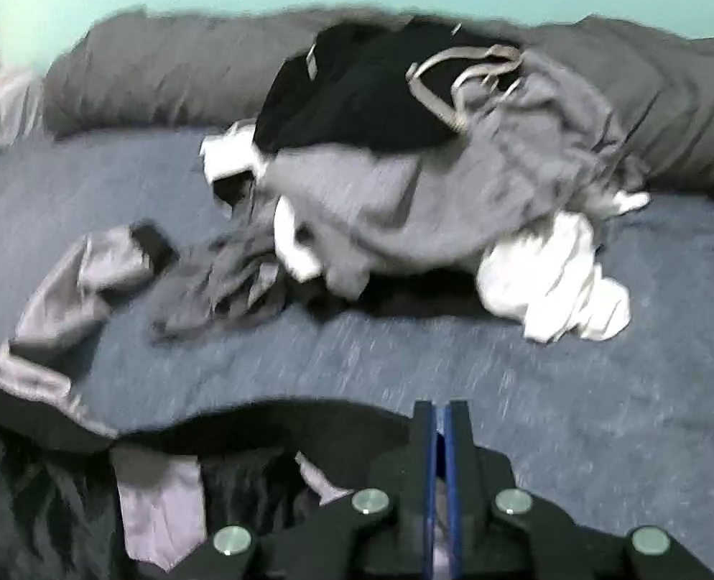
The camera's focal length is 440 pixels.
[request] What's the straight distance from the surface at (659,499) over to the surface at (400,246)? Use a full sentence.
[reply] From the surface at (659,499) to the surface at (400,246) it is 0.286 m.
[request] Is the surface at (98,129) or the surface at (671,254) the nearer one? Use a full sentence.
[reply] From the camera's viewpoint, the closer of the surface at (98,129) and the surface at (671,254) is the surface at (671,254).
[request] Between the surface at (504,320) and the surface at (281,234), how far is it? Use a full sentence.
[reply] The distance from the surface at (281,234) to the surface at (504,320) is 0.220 m.
[request] Using depth, how far is the surface at (98,129) from the surface at (671,254)? Use a full sentence.
[reply] The Euclidean distance from the surface at (98,129) to the surface at (671,254) measures 1.085 m.
[request] Of the surface at (400,246) and the surface at (659,499), which lies nearer to the camera? Use a full sentence.
[reply] Looking at the surface at (400,246) and the surface at (659,499), what sits nearer the lens is the surface at (659,499).
